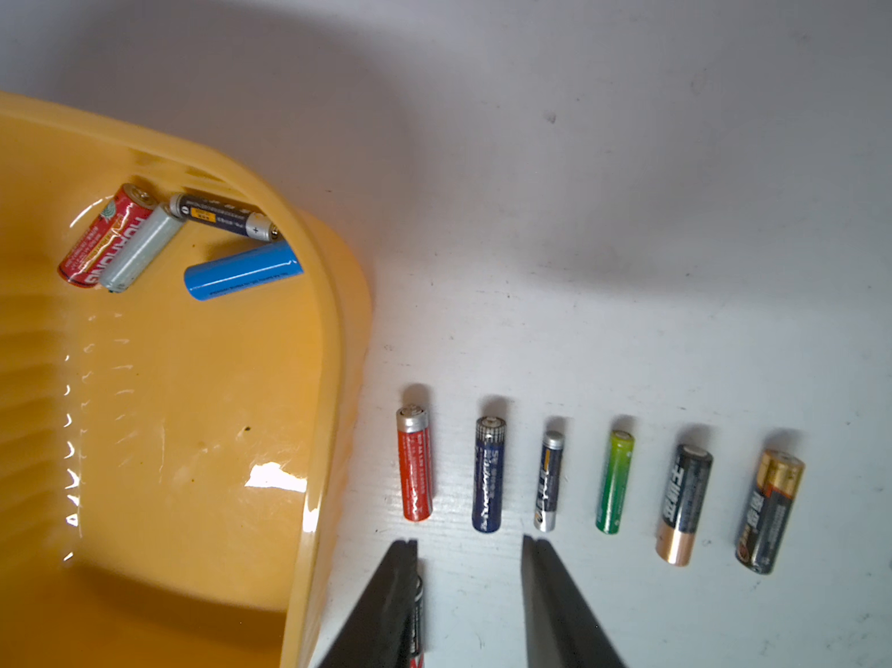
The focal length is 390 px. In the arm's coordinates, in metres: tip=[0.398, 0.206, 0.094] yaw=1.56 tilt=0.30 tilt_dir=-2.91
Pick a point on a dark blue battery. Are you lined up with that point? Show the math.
Dark blue battery: at (489, 425)
Spot straight below the gripper: (477, 439)
Error right in the image ≈ 0.005 m
Error up in the image ≈ 0.005 m
Image right, in the arm's axes = (cos(yaw), sin(yaw)) = (cos(1.56), sin(1.56)) = (0.011, 1.000)
Image up, in the arm's axes = (-sin(yaw), cos(yaw)) = (-1.000, 0.011)
Move = error right × image right + error up × image up = 0.005 × (0.011, 1.000) + 0.005 × (-1.000, 0.011) = (-0.005, 0.005) m
Goal = tip + move = (0.398, 0.206) + (-0.005, 0.005) = (0.393, 0.211) m
Length of the move = √((-0.005)² + 0.005²) = 0.007 m
Lined up (within 0.02 m)? 0.007 < 0.02, so yes
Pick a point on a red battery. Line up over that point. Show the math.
Red battery: at (130, 206)
Spot straight below the gripper: (477, 439)
Error right in the image ≈ -0.139 m
Error up in the image ≈ 0.088 m
Image right, in the arm's axes = (cos(yaw), sin(yaw)) = (cos(1.56), sin(1.56)) = (0.011, 1.000)
Image up, in the arm's axes = (-sin(yaw), cos(yaw)) = (-1.000, 0.011)
Move = error right × image right + error up × image up = -0.139 × (0.011, 1.000) + 0.088 × (-1.000, 0.011) = (-0.090, -0.138) m
Goal = tip + move = (0.398, 0.206) + (-0.090, -0.138) = (0.308, 0.068) m
Length of the move = √((-0.090)² + (-0.138)²) = 0.165 m
Already lined up (within 0.02 m)? 0.165 ≥ 0.02, so no
